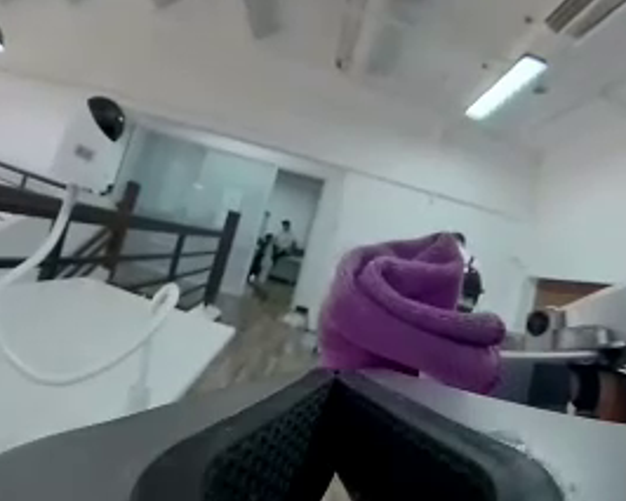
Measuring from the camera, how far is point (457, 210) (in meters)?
4.392

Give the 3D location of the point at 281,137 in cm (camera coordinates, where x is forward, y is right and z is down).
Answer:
(447.2, -42.4, -146.8)

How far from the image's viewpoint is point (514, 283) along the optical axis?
437.4cm

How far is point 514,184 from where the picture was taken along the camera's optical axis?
436.2 centimetres

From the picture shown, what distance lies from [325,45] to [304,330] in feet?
12.937

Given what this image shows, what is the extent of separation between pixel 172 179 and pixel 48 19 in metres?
3.508

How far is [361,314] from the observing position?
0.479ft

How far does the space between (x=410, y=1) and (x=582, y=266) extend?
3340 mm

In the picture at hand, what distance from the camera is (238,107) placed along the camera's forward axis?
4.473 m

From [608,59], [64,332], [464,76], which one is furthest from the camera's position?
[464,76]

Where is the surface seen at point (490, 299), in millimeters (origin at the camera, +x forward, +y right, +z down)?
(4386, 2302, 695)

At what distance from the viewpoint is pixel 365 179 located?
442.8cm

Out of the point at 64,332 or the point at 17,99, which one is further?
the point at 17,99

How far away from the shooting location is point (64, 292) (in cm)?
109.8

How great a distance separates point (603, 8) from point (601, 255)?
2.542 m

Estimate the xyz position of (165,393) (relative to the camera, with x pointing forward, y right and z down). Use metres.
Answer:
(0.706, -0.302, 0.302)

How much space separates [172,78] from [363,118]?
2729 mm

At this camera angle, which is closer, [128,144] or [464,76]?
[464,76]

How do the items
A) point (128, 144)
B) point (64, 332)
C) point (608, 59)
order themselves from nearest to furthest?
1. point (64, 332)
2. point (608, 59)
3. point (128, 144)

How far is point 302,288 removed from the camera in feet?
20.140

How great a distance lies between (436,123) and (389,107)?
0.677 meters

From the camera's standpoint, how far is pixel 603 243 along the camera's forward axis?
3069 millimetres

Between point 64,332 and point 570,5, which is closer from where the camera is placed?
point 64,332
